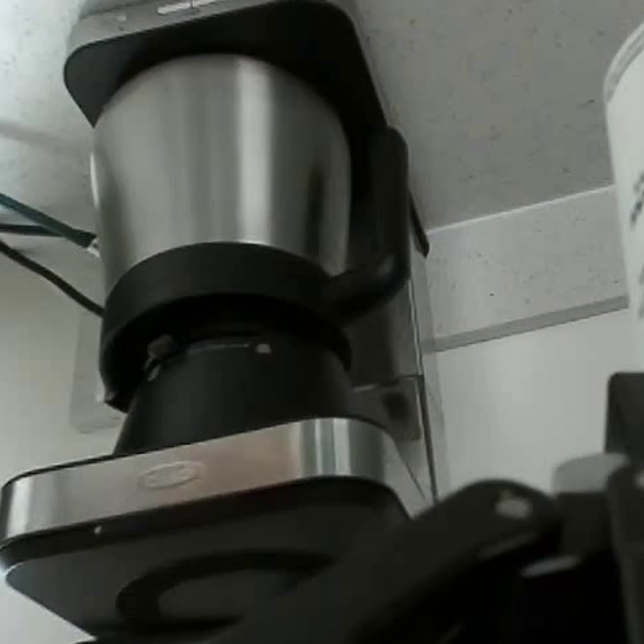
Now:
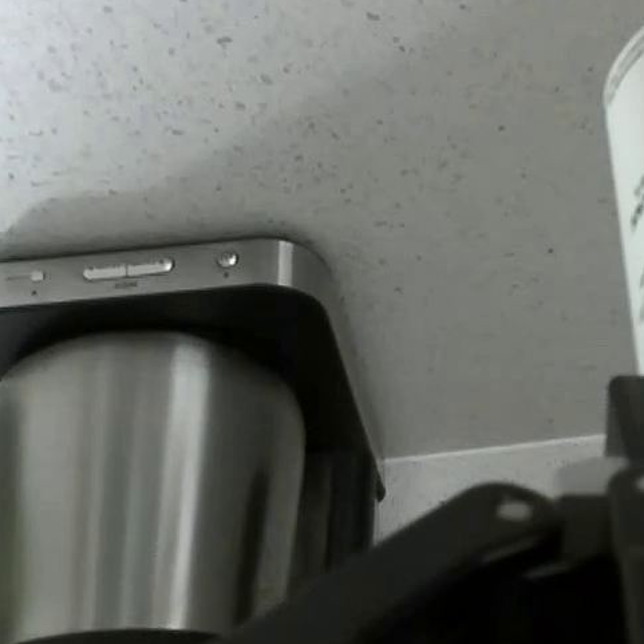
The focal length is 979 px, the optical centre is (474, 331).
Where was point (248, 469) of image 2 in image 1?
[304, 158]
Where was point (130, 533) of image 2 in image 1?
[216, 195]
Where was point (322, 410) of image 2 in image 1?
[361, 129]
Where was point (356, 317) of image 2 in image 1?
[383, 60]
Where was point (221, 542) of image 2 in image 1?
[288, 204]
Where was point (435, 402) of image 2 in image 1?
[462, 156]
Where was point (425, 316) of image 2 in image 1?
[440, 53]
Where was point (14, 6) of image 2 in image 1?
out of view
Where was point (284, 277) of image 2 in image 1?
out of view
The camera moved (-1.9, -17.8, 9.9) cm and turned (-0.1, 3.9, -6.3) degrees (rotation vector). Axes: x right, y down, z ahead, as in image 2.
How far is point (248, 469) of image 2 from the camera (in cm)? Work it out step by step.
Match in image 1: (304, 158)
Lens distortion: small
With the camera's turn undone = (304, 158) rotated by (0.1, -3.9, 6.3) degrees = (255, 132)
Disparity in y = 132 - 469 = -337 px
Pixels from centre = 132 - 331 = -199 px
Depth = (focal length * move down - pixels from centre * move ahead) / disparity = (979 * (-17.8) - (-199) * 9.9) / (-337) = (-17426.2 - (-1970.1)) / (-337) = -15456.1 / (-337) = 45.9 cm
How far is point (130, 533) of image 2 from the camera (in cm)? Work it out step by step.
Match in image 1: (216, 195)
Lens distortion: small
With the camera's turn undone = (216, 195) rotated by (0.1, -3.9, 6.3) degrees = (160, 159)
Disparity in y = 159 - 533 = -374 px
Pixels from centre = 159 - 331 = -172 px
Depth = (focal length * move down - pixels from centre * move ahead) / disparity = (979 * (-17.8) - (-172) * 9.9) / (-374) = (-17426.2 - (-1702.8)) / (-374) = -15723.4 / (-374) = 42.0 cm
